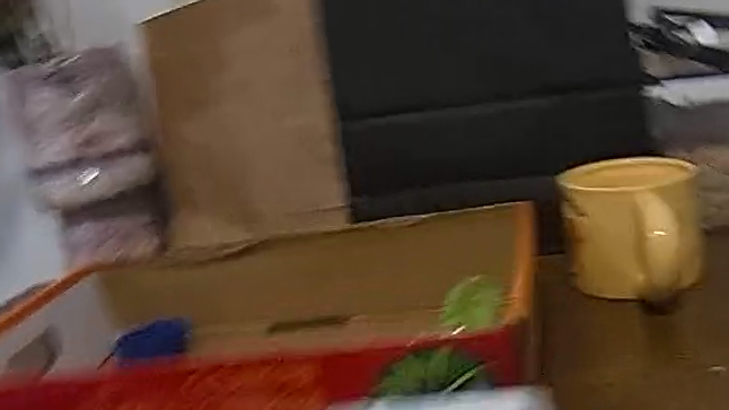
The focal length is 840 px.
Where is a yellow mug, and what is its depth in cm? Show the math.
Position in the image: (626, 211)
Edges: (567, 235), (699, 225)
Apparent span = sqrt((699 - 567)^2 + (235 - 225)^2) = 132 px
Real span: about 8.8 cm
Distance = focal length * real span / apparent span = 840 * 8.8 / 132 = 56.0 cm
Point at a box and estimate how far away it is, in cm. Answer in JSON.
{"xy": [351, 282], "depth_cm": 57.6}
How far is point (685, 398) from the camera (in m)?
0.392
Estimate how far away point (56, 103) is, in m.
0.733
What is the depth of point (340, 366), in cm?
35.1
